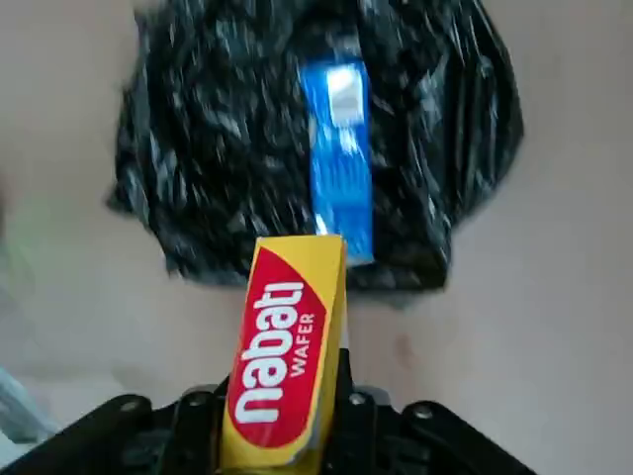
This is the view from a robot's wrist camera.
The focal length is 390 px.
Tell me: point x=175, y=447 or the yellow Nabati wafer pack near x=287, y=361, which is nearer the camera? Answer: Point x=175, y=447 is nearer the lens.
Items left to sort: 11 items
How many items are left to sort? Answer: There are 11 items left to sort.
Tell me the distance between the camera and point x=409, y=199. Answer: That's 37.5 cm.
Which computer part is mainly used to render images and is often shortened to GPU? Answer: The graphics processing unit.
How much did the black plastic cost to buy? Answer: Can't tell from the photo.
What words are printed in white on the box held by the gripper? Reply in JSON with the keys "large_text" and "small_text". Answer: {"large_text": "nabati", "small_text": "WAFER"}
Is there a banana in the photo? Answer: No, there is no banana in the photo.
